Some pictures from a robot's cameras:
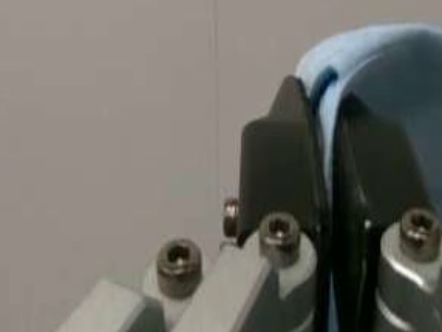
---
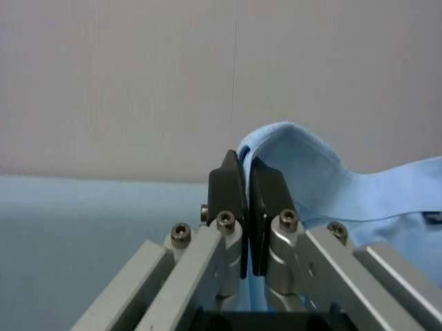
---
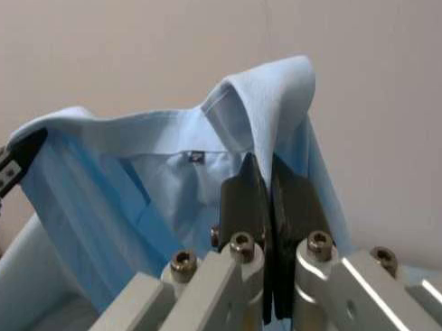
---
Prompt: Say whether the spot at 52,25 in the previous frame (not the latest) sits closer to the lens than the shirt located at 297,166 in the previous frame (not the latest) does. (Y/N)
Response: N.

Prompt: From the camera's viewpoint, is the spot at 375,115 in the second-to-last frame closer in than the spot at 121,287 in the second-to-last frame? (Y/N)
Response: N.

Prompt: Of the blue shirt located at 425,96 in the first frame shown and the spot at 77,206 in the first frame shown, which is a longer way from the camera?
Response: The spot at 77,206 in the first frame shown.

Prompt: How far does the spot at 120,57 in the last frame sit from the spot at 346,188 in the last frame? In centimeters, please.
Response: 70.0 centimetres.

